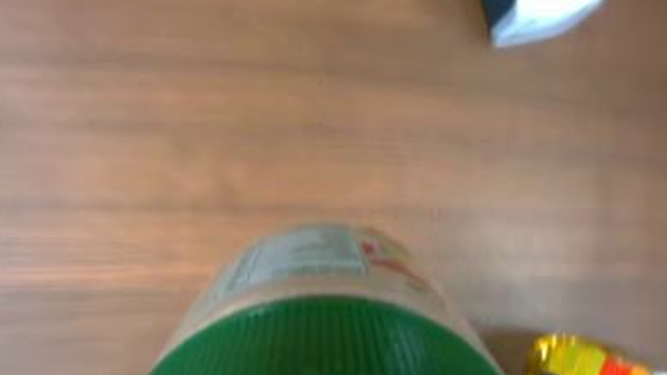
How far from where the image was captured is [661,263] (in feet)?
1.693

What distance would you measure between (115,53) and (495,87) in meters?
0.302

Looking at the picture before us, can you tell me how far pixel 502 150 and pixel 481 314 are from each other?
5.49 inches

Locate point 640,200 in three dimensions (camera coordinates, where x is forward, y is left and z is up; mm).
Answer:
(517, -292, -12)

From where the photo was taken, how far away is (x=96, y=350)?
1.163ft

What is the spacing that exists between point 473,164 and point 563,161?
3.72 inches

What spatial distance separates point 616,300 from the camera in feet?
1.623

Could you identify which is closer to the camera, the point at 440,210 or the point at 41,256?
the point at 41,256

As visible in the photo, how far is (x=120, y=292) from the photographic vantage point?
1.193ft

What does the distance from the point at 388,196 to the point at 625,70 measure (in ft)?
0.922

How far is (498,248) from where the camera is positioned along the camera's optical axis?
18.10 inches

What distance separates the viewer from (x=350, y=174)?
16.72 inches

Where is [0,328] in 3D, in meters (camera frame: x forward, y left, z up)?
(0.339, 0.205, -0.087)

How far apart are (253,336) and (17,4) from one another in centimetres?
37.3

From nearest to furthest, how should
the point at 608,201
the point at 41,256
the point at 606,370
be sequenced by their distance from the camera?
the point at 41,256, the point at 606,370, the point at 608,201

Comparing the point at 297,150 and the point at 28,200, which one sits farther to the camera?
the point at 297,150

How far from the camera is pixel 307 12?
0.429 m

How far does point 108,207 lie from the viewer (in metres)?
0.367

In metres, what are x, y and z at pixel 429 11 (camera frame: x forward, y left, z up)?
(0.464, -0.079, 0.146)

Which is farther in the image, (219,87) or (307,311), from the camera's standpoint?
(219,87)

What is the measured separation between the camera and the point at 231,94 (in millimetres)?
403

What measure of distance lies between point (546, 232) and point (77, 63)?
0.390 metres

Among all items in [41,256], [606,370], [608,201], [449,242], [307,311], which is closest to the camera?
[307,311]
